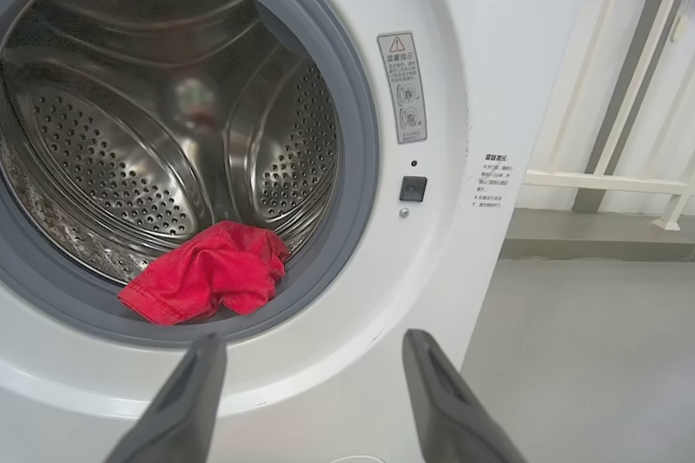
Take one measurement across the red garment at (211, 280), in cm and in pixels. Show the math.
True size ≈ 14.7 cm
Endpoints: (148, 319), (280, 239)
Size in pixels = √((280 − 148)² + (319 − 239)²) = 154 px
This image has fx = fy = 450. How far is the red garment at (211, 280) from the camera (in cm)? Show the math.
Depth = focal length × true size / size in pixels = 450 × 14.7 / 154 = 43.0 cm
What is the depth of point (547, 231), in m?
1.480
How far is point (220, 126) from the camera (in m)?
0.654
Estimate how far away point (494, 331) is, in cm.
105.2
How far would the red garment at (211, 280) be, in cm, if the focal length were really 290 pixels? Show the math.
Depth = focal length × true size / size in pixels = 290 × 14.7 / 154 = 27.7 cm
